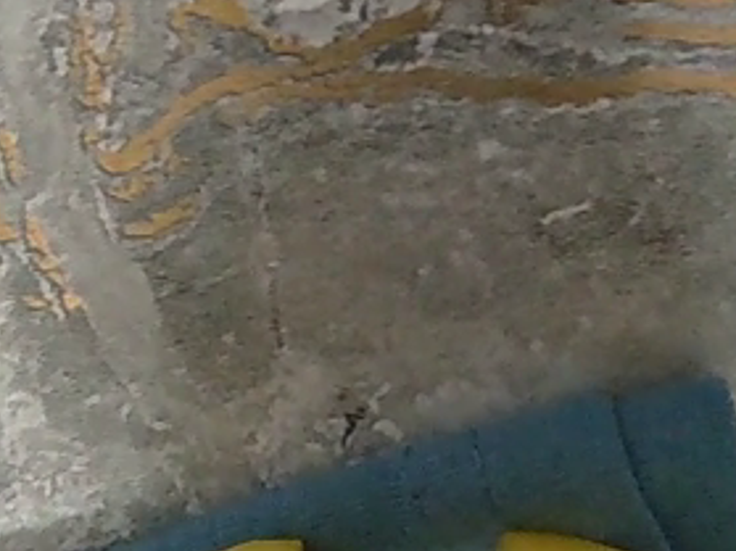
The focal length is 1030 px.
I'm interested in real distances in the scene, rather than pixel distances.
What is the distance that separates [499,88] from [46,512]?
0.058 meters

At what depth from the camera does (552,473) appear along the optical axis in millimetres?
89

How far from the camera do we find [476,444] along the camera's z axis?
9.1 centimetres

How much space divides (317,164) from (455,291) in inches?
0.62

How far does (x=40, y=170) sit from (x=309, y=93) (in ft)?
0.079

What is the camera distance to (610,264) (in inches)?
3.33

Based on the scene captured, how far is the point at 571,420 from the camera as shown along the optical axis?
0.089m

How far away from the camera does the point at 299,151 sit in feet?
0.275

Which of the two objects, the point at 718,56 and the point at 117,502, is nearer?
the point at 718,56

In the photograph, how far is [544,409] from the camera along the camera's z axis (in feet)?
0.295

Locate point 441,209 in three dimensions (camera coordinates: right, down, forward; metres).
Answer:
(0.006, -0.005, 0.084)

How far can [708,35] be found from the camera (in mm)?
77

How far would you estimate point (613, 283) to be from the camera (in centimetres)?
8.5

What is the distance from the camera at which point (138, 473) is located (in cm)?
9.7

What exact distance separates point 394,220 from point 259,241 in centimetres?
1.2

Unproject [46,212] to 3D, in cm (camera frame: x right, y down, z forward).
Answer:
(-2.7, -0.5, 8.8)

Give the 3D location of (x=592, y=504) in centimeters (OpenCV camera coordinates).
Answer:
(1.9, 1.9, 8.9)
